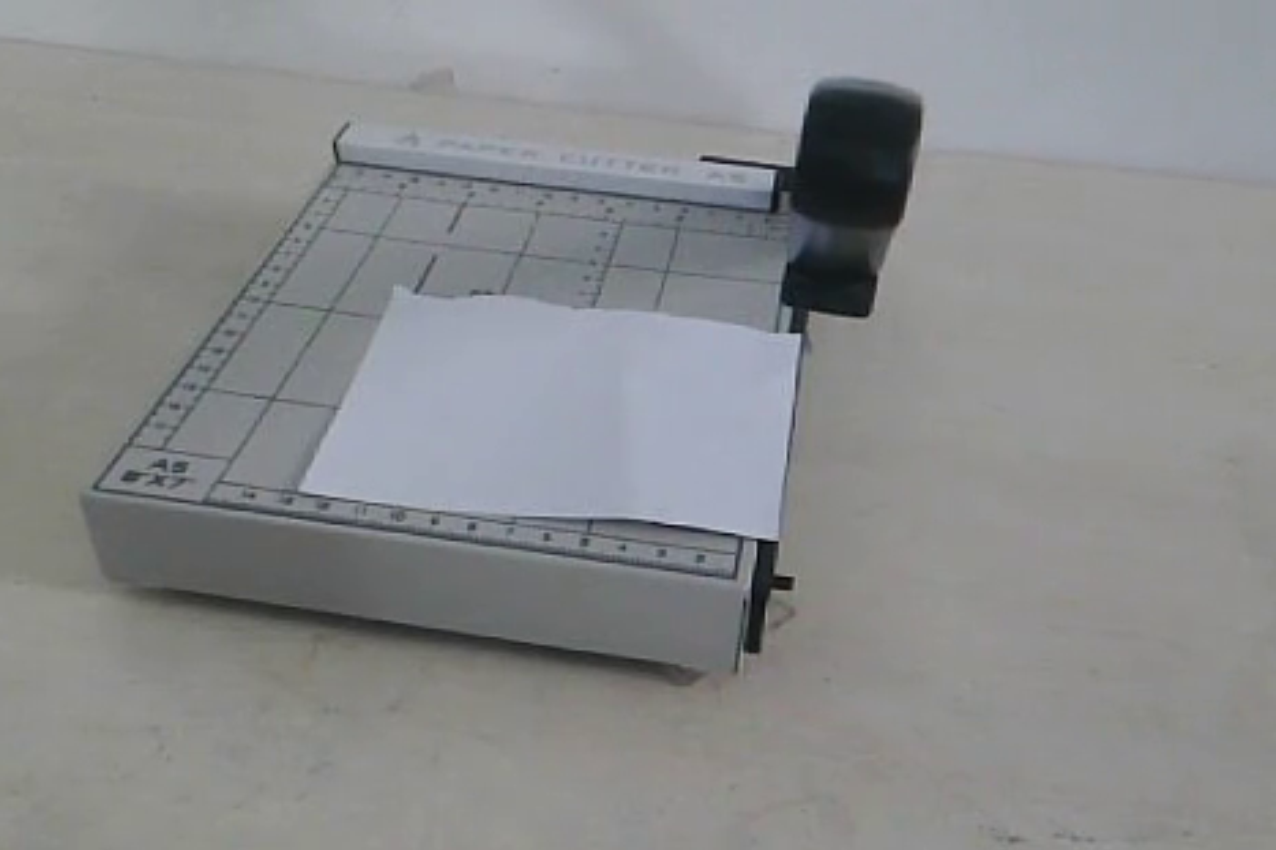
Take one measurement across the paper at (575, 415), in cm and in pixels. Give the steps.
Physical span ≈ 12.9 cm
Edge pixels: (350, 390), (788, 439)
Span in the image = √((788 - 350)² + (439 - 390)²) = 441 px
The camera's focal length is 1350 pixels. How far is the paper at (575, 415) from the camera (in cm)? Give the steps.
Depth = focal length × physical span / span in the image = 1350 × 12.9 / 441 = 39.5 cm
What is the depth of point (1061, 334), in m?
0.506
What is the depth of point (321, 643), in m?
0.371
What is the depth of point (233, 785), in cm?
33.4
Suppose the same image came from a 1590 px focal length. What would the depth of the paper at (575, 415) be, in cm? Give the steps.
Depth = focal length × physical span / span in the image = 1590 × 12.9 / 441 = 46.5 cm
